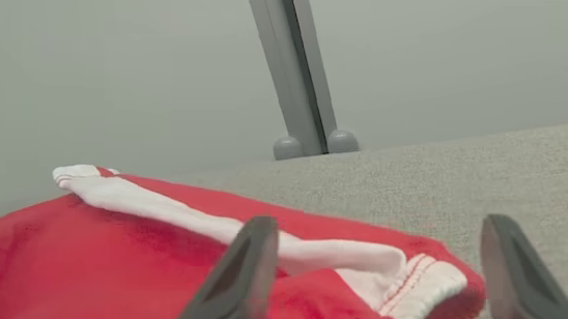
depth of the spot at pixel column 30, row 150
The camera is 78.6 cm from the spot at pixel column 30, row 150.

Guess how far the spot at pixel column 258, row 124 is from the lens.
It's about 69.8 cm away.

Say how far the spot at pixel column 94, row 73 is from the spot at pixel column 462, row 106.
My estimate is 47.1 cm.

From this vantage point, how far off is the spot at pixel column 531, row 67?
It's about 58.1 cm away.

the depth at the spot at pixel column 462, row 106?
That's 62.2 cm.

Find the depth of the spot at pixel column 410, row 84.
Roughly 62.5 cm.

